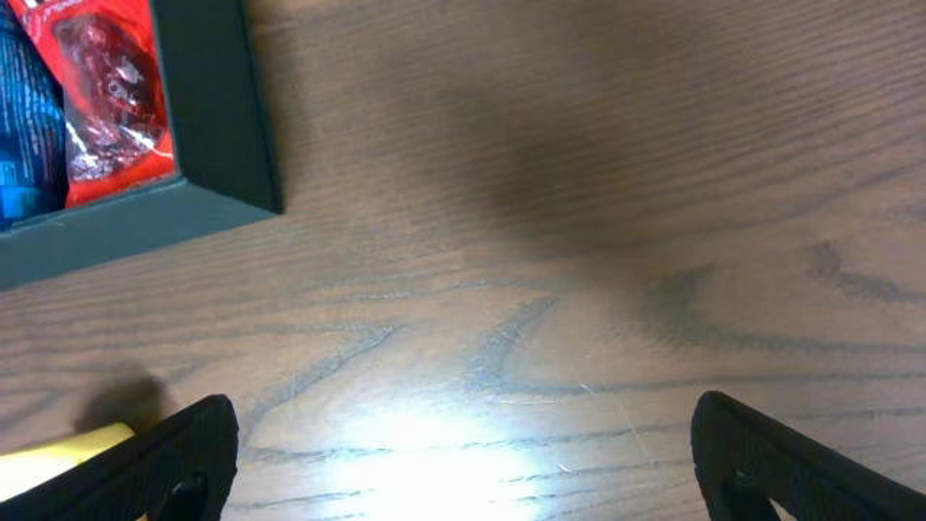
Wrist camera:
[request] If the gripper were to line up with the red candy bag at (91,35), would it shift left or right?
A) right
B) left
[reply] B
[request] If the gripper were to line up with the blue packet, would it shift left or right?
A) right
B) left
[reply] B
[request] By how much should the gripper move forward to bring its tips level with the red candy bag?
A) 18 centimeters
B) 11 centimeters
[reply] A
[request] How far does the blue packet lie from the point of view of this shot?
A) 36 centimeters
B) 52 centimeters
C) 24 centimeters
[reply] C
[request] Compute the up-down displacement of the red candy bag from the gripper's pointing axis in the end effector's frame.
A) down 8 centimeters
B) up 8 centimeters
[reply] B
